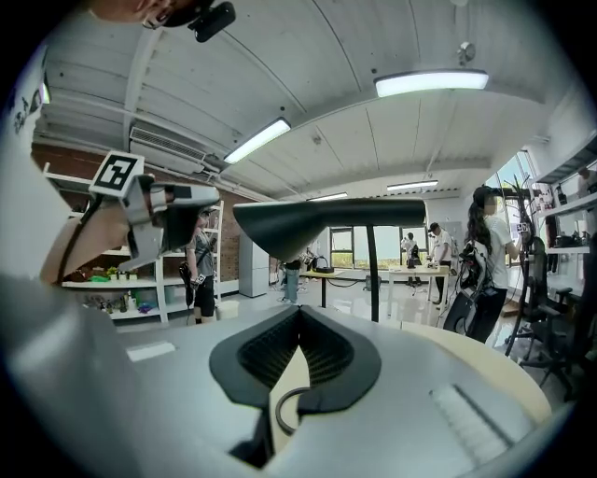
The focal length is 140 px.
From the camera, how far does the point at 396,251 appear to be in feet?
12.900

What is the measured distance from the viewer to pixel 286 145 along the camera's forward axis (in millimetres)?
2076

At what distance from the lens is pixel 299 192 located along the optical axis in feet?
12.065

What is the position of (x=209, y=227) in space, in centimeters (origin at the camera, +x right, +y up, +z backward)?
(-182.1, 21.0, -251.6)

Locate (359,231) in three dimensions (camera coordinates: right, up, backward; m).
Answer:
(1.995, 0.232, -4.579)

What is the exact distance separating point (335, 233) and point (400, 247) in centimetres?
223.0

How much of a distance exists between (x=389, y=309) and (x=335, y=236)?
10.790 feet

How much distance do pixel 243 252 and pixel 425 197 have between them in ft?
17.230

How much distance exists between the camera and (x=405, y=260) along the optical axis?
3.780 m

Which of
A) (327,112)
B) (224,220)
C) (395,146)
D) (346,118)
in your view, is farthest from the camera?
(224,220)

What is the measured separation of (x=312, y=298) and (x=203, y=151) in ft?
11.649

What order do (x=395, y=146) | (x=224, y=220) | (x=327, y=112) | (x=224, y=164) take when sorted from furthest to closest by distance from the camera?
(x=224, y=220) > (x=224, y=164) > (x=395, y=146) > (x=327, y=112)

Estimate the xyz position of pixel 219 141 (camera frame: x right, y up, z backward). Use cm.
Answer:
(-129.9, 154.3, -181.2)

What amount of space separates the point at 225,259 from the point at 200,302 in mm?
1553

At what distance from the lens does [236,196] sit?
3187 mm

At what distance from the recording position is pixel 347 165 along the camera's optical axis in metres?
2.604

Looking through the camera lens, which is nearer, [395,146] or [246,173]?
[395,146]

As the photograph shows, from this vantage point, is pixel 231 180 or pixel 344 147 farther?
pixel 231 180

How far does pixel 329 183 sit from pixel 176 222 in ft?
11.246

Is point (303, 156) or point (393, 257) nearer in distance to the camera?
point (303, 156)

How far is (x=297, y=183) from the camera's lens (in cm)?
349.0

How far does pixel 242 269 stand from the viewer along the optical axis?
3.004 m

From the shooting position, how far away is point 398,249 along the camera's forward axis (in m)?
3.908
